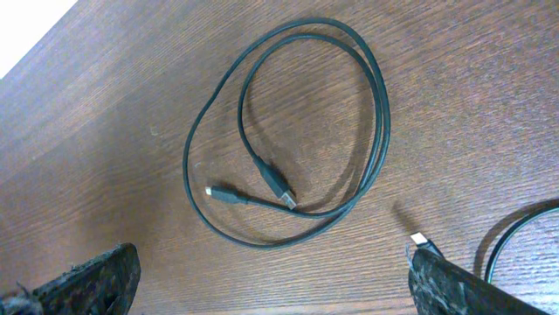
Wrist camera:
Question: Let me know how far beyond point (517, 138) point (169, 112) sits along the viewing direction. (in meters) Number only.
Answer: 0.120

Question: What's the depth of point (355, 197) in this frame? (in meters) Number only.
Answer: 0.202

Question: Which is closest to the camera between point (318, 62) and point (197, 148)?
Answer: point (318, 62)

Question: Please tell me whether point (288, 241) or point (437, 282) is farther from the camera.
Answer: point (288, 241)

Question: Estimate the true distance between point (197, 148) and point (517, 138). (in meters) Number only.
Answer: 0.240

